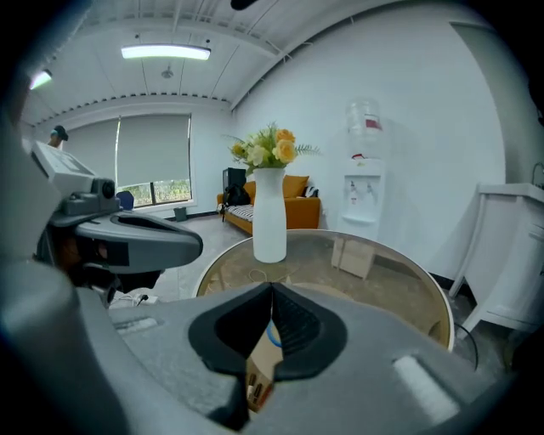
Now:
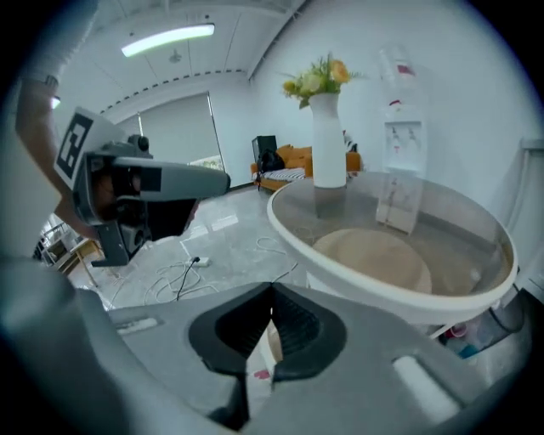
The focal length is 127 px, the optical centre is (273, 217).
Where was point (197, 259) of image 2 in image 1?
[145, 297]
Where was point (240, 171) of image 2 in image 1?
[207, 198]
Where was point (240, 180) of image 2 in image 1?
[206, 208]
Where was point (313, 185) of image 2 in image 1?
[254, 253]
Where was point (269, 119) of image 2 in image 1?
hidden
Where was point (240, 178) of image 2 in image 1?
[206, 206]
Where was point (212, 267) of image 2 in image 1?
[160, 308]
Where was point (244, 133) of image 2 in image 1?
[216, 162]
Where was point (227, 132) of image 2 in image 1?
[201, 157]
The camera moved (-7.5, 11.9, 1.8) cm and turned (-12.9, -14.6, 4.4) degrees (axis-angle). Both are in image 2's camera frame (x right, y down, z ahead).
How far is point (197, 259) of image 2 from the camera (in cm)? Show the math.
Same point in image 1: (145, 297)
Lens distortion: too large to triangulate
Estimated depth ≈ 77.4 cm
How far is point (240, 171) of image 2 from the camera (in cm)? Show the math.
Same point in image 1: (207, 198)
Lens distortion: small
Without the rotation = (207, 198) rotated by (12.9, 14.6, -4.4) degrees = (239, 174)
Shift in y = 174 − 171 = 3 px, too small to triangulate
Estimated depth ≈ 302.5 cm
